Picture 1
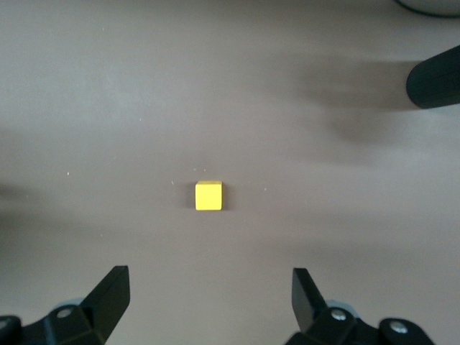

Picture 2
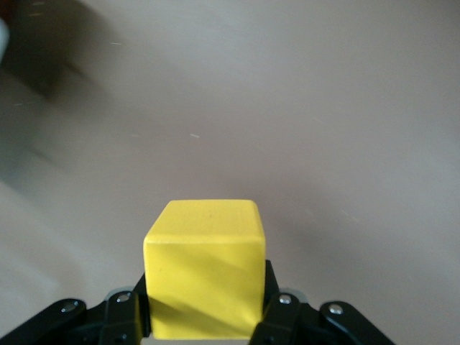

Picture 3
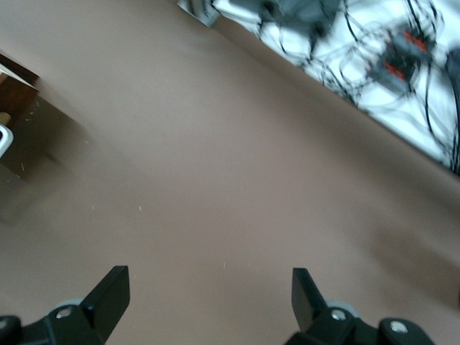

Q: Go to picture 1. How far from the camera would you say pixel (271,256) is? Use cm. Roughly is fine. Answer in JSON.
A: {"result_cm": 60}
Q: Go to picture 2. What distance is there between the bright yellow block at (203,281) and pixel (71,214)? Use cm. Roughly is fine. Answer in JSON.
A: {"result_cm": 49}
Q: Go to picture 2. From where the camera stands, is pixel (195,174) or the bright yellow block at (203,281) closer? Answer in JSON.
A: {"result": "bright yellow block at (203,281)"}
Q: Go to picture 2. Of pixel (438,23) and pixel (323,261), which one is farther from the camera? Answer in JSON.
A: {"result": "pixel (323,261)"}
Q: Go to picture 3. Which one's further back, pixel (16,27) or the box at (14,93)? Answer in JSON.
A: {"result": "pixel (16,27)"}
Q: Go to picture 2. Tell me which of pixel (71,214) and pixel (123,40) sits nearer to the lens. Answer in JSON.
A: {"result": "pixel (123,40)"}
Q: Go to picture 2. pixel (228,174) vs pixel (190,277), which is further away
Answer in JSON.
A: {"result": "pixel (228,174)"}
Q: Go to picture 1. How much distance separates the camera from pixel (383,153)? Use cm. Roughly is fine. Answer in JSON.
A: {"result_cm": 57}
